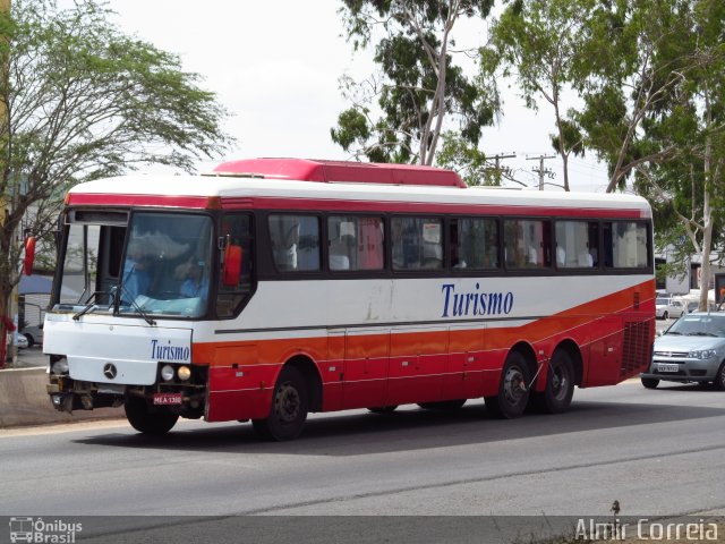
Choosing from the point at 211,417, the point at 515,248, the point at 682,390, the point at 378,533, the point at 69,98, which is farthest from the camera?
the point at 69,98

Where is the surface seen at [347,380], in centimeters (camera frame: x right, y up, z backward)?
(-19, -134, -1723)

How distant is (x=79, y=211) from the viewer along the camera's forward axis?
53.5 ft

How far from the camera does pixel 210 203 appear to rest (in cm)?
1552

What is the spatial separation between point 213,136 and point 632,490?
28.1 metres

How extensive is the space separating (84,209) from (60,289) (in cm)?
99

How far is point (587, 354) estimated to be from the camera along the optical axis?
71.1 feet

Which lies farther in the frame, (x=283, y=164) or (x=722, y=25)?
(x=722, y=25)

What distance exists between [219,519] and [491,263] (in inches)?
374

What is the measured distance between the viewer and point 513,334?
2012 centimetres

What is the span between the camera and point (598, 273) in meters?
21.8

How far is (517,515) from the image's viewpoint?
1144 cm

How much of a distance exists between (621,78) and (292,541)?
3394cm

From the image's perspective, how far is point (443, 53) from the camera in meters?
42.4

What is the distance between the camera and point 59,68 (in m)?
38.5

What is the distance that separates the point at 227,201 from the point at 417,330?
385 cm

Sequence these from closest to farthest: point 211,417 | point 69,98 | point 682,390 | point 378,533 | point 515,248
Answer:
1. point 378,533
2. point 211,417
3. point 515,248
4. point 682,390
5. point 69,98

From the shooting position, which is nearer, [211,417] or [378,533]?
[378,533]

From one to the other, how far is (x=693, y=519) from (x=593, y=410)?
11098mm

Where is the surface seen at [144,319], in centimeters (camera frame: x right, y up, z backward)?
(-241, -52, -1534)

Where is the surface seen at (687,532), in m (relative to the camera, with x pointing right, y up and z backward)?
(2.39, -1.91, -10.21)

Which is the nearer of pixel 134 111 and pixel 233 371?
pixel 233 371

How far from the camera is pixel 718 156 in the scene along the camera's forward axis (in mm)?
46281
